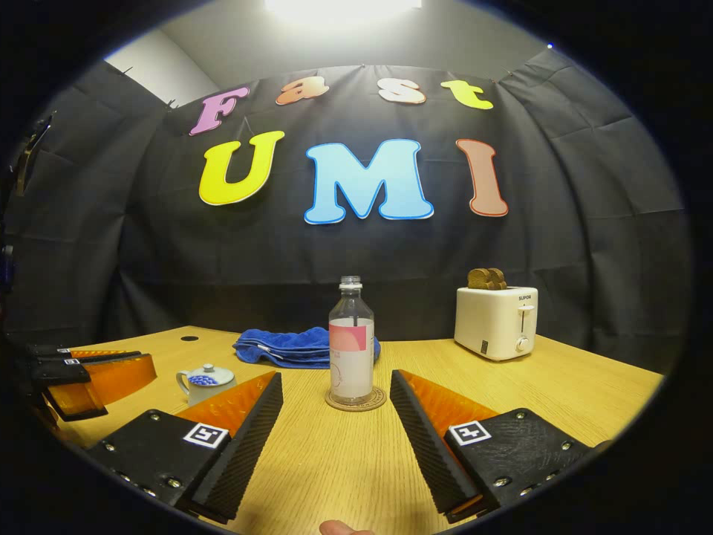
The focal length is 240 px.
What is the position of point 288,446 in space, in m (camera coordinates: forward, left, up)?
(0.174, 0.065, -0.209)

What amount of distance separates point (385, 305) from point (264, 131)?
80.7cm

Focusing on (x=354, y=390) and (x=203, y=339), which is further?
(x=203, y=339)

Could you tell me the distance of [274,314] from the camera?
645 millimetres

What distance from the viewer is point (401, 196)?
62.7 centimetres

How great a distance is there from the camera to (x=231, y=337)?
0.606 metres

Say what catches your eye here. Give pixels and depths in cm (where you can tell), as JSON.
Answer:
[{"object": "wooden table", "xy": [335, 461]}, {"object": "bottle", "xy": [351, 349], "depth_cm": 27.0}, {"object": "white toaster", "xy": [496, 321], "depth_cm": 38.8}, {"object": "teapot", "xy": [206, 383], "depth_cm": 19.4}]

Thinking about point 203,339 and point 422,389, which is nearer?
point 422,389

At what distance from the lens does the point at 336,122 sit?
691 mm

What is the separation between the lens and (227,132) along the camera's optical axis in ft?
2.357

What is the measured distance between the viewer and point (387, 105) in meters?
0.686

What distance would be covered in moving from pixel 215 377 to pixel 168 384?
17.4 centimetres

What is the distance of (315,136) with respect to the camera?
688mm

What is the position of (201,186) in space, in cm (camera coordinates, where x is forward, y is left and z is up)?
(68.2, 54.2, 33.3)

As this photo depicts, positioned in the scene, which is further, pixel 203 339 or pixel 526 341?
pixel 203 339

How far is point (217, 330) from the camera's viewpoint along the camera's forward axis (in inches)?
26.25

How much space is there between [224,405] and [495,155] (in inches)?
35.35

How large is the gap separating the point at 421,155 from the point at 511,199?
313 millimetres
